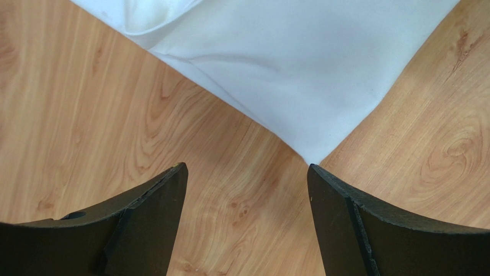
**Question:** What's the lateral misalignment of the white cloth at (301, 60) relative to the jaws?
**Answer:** right 35 mm

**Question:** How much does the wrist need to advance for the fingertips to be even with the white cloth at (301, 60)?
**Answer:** 62 mm

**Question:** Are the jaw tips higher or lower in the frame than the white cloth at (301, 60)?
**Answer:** lower

